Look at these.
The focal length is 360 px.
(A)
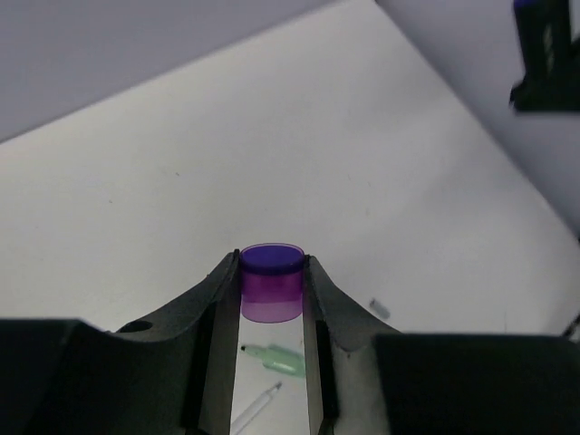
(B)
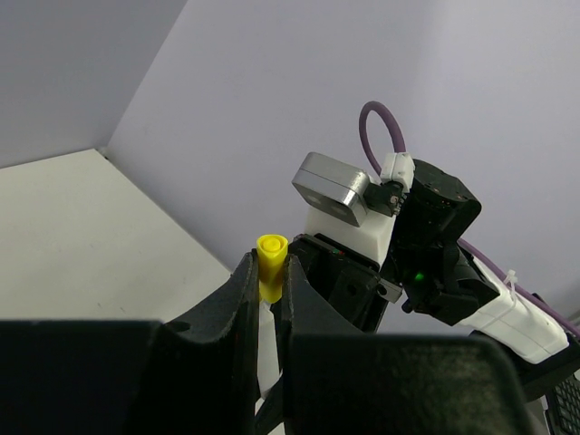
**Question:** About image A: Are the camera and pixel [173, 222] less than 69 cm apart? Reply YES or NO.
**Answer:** YES.

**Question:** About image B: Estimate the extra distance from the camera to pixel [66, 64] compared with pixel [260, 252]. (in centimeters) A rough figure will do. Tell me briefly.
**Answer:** 44 cm farther.

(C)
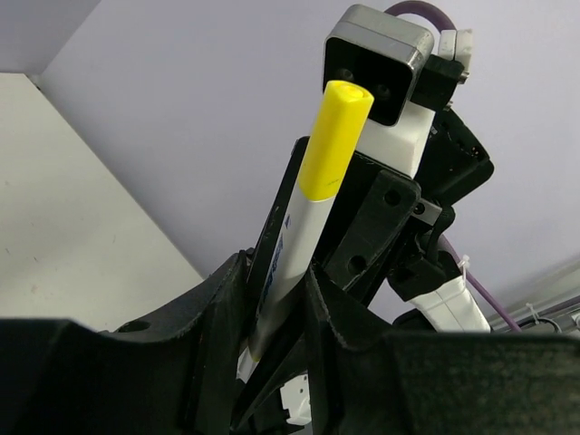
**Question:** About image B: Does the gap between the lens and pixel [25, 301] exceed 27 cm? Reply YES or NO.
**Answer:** YES.

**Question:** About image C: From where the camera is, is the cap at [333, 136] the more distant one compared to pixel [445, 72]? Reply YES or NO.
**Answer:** NO.

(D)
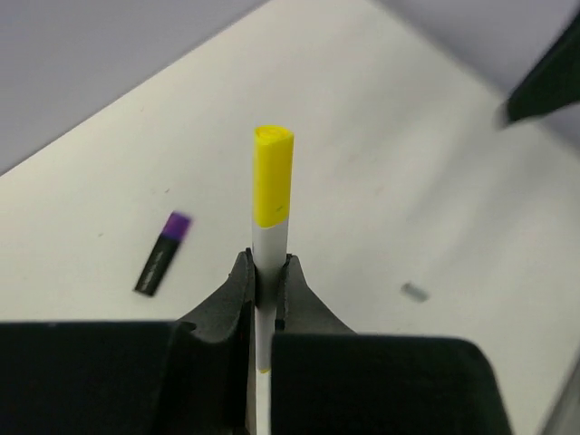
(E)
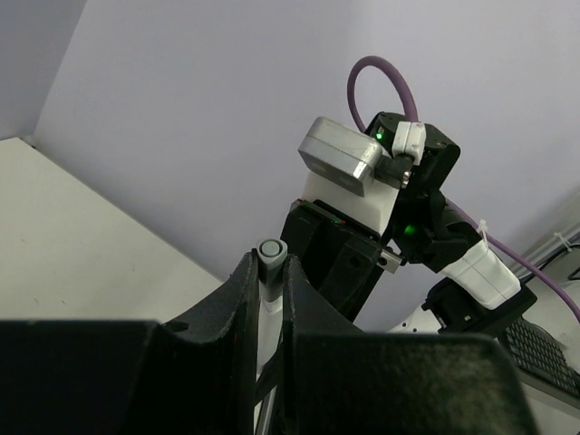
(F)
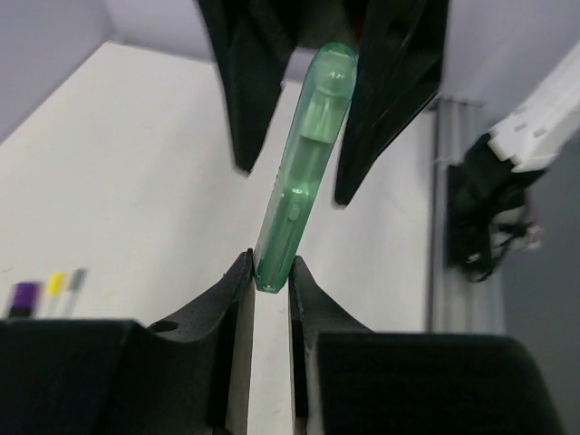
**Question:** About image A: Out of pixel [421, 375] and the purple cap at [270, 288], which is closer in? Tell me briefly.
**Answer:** Pixel [421, 375].

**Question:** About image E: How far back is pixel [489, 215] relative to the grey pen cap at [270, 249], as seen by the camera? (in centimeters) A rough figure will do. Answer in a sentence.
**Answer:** It's 60 cm farther away.

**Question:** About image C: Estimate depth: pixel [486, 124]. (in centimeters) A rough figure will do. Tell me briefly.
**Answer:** Close to 66 cm.

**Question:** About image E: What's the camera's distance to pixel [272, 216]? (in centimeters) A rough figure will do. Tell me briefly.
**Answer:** 80 cm or so.

